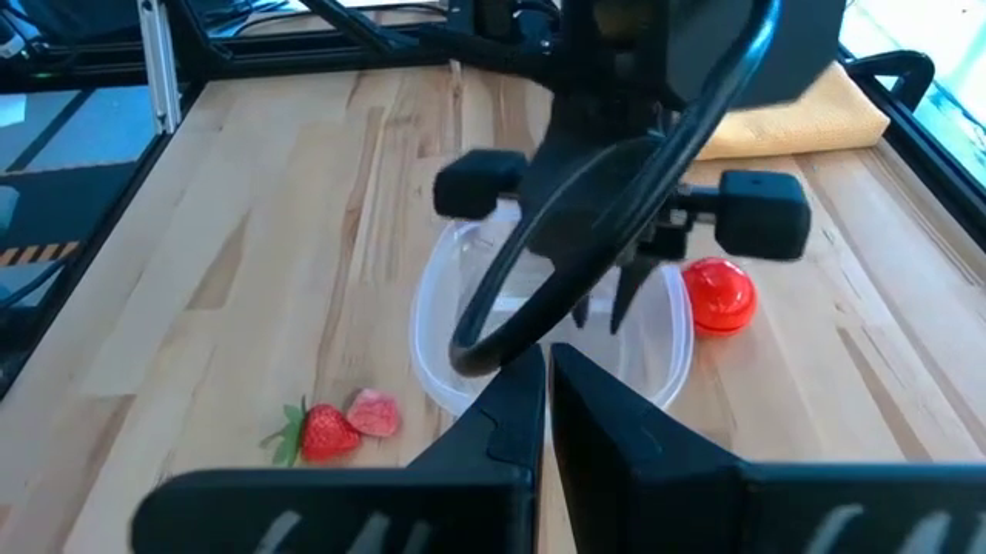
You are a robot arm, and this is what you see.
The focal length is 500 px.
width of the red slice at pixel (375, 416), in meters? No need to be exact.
roughly 0.03 m
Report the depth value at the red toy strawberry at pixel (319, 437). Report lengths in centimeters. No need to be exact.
roughly 30 cm
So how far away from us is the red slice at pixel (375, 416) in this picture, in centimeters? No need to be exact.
roughly 31 cm
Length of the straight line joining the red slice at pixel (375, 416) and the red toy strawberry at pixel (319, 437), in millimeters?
roughly 34 mm
